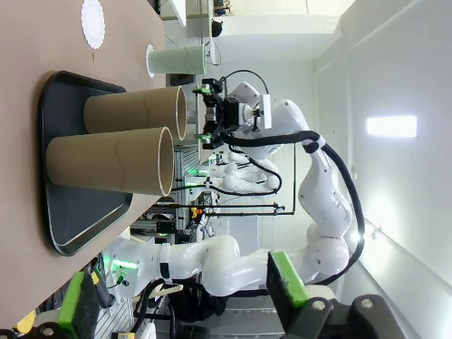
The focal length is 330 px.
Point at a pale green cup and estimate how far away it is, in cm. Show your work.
Pixel: (177, 59)
Endpoints: (178, 47), (181, 74)
Size in pixels = √((181 − 178)² + (74 − 47)²) = 27 px
Actual size ≈ 7.8 cm
Depth = focal length × actual size ÷ size in pixels = 330 × 7.8 ÷ 27 = 95.3 cm
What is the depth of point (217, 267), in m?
0.893
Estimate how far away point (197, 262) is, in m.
0.933
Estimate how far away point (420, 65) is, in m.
2.212
